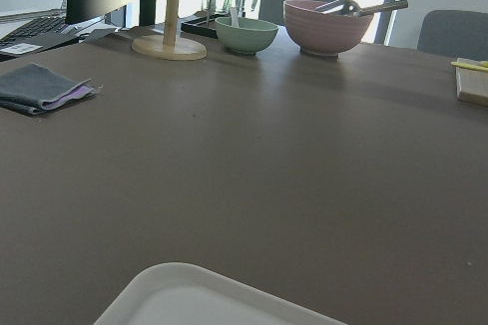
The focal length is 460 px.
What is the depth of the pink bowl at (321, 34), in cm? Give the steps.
Actual span ≈ 16.5 cm
Opposite edges: (284, 18), (360, 39)
Apparent span = sqrt((360 - 284)^2 + (39 - 18)^2) = 79 px
Depth = focal length * actual span / apparent span = 460 * 16.5 / 79 = 96.1 cm
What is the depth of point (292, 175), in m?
0.49
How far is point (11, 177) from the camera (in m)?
0.42
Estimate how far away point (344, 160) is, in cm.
53.6
